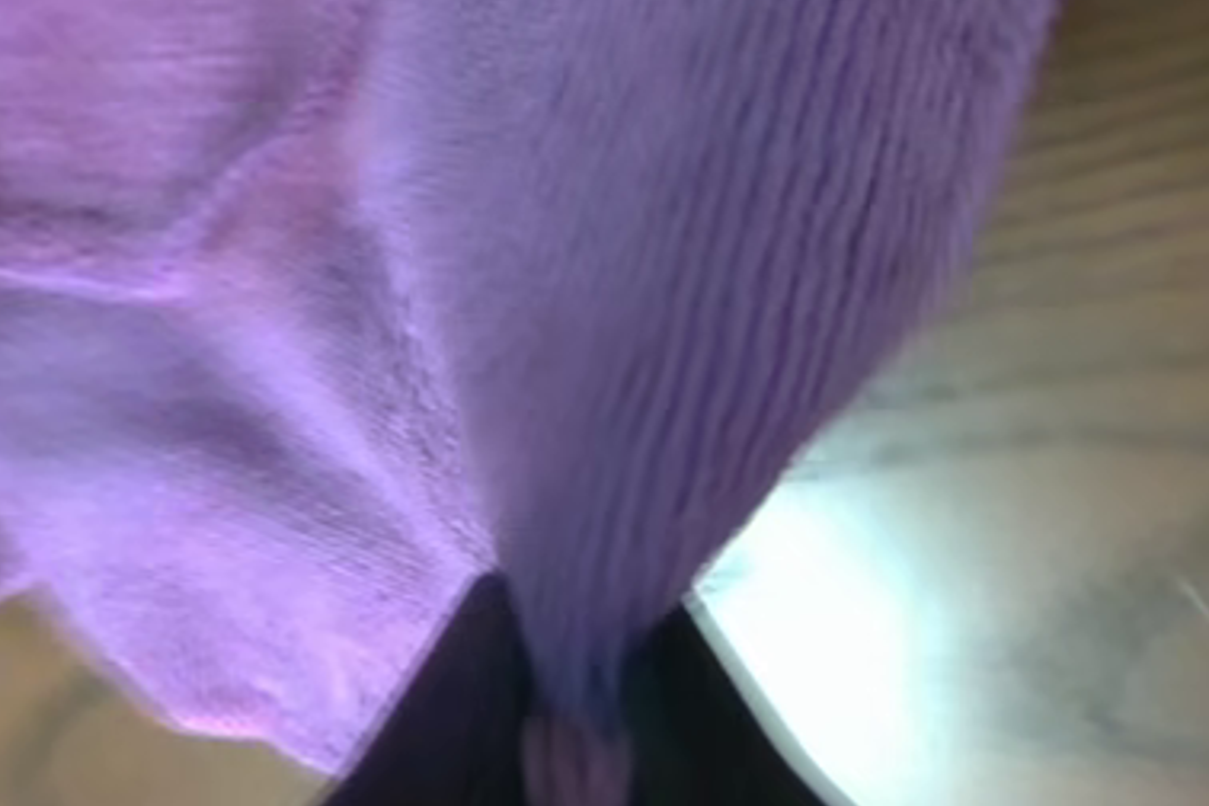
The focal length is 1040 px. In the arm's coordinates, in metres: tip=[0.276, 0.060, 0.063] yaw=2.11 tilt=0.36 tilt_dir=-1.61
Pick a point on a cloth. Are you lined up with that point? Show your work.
Cloth: at (260, 199)
Spot straight below the gripper: (699, 374)
Offset right in the image ≈ -0.059 m
Offset up in the image ≈ 0.030 m
Image right, in the arm's axes = (cos(yaw), sin(yaw)) = (cos(2.11), sin(2.11)) = (-0.513, 0.858)
Image up, in the arm's axes = (-sin(yaw), cos(yaw)) = (-0.858, -0.513)
Move = offset right · image right + offset up · image up = -0.059 · (-0.513, 0.858) + 0.030 · (-0.858, -0.513) = (0.005, -0.066) m
Goal = tip + move = (0.276, 0.060) + (0.005, -0.066) = (0.281, -0.006) m
Length of the move = √(0.005² + (-0.066)²) = 0.066 m
Lined up (within 0.02 m)? 0.066 ≥ 0.02, so no
